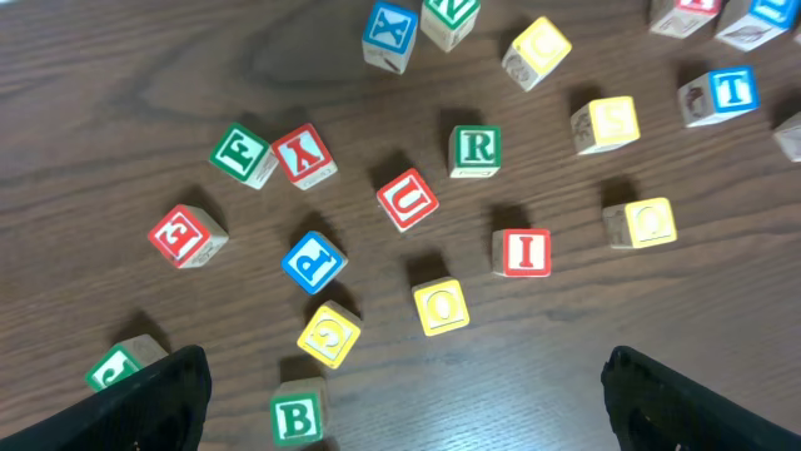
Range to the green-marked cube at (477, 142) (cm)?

26.5 cm

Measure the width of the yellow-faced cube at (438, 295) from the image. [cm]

3.0 cm

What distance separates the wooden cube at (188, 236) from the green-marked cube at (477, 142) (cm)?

19.4 cm

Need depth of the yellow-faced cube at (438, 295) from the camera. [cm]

25.7 cm

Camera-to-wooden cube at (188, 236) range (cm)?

25.6 cm

